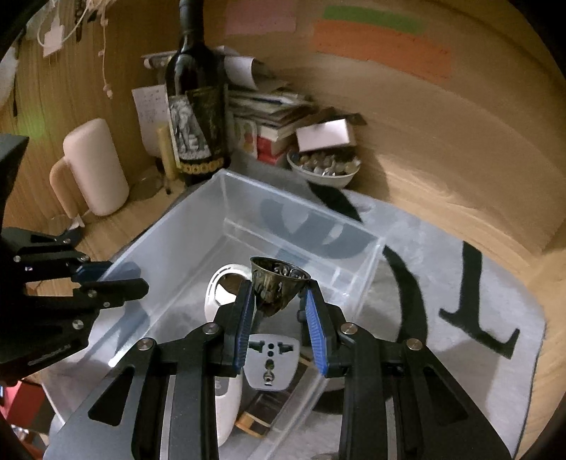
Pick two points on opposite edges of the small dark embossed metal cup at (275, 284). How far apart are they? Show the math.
Physical size: about 3.0 cm
Edges: (253, 287), (307, 282)
Apparent size = sqrt((307 - 253)^2 + (287 - 282)^2) = 54 px
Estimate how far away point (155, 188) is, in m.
0.337
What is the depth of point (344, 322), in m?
0.086
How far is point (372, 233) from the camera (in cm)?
15.8
